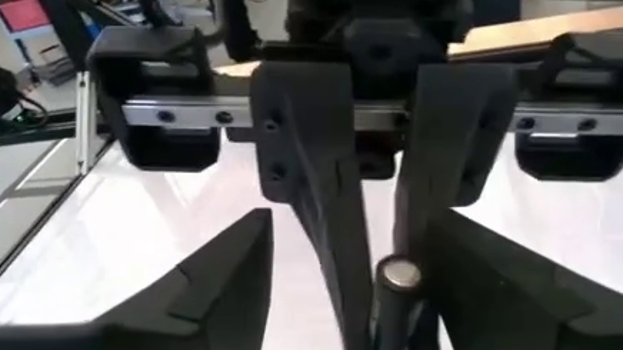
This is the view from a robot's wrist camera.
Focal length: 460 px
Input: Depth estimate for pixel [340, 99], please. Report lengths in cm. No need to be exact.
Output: 13 cm
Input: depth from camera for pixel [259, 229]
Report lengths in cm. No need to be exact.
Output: 9 cm
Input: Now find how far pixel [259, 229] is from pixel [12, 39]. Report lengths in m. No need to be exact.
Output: 4.16 m
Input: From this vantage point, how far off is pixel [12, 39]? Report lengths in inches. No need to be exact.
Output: 135 in
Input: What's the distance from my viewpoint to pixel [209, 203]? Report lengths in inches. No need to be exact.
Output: 21 in
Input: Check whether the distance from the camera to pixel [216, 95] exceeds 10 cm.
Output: yes
